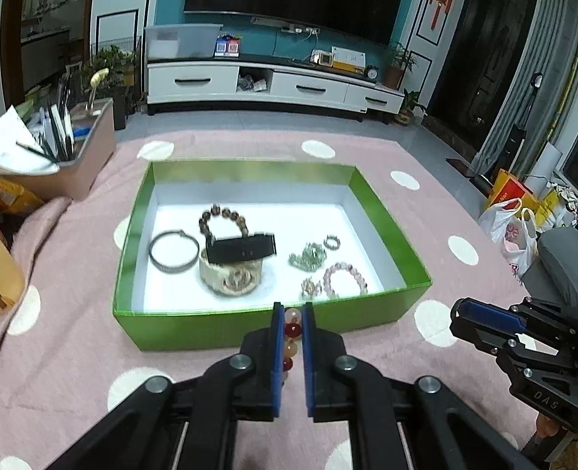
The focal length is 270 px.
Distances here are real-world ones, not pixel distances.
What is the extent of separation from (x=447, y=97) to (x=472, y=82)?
1.577ft

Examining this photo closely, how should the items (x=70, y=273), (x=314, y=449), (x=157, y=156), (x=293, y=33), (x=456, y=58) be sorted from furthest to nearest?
1. (x=456, y=58)
2. (x=293, y=33)
3. (x=157, y=156)
4. (x=70, y=273)
5. (x=314, y=449)

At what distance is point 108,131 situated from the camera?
374mm

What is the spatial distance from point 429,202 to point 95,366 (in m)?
0.59

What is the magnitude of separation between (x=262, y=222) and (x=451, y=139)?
278.7cm

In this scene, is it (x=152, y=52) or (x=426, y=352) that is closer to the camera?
(x=426, y=352)

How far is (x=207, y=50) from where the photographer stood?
1.39 m

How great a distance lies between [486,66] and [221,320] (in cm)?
371.8

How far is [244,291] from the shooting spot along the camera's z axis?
264 mm

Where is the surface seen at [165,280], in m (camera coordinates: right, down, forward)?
(-0.130, 0.047, 0.262)

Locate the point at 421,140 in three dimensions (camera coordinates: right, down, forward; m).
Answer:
(1.235, -0.888, 2.203)

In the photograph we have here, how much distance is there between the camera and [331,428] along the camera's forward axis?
0.618ft

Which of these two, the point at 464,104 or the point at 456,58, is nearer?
the point at 456,58

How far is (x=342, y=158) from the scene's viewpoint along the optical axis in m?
0.54

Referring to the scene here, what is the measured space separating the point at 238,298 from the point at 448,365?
0.824ft

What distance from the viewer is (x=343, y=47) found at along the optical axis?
183.9 cm

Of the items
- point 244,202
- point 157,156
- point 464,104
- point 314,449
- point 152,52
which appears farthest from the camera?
point 464,104

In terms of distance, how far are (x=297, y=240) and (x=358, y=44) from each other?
7.499 ft

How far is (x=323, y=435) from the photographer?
182 millimetres

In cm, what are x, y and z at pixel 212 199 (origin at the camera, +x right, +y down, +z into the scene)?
(-10.2, -4.8, 35.0)

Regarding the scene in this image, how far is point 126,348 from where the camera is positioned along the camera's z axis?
201mm

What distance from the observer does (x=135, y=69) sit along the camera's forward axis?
132.5 cm

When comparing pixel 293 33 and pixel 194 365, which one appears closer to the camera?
pixel 194 365
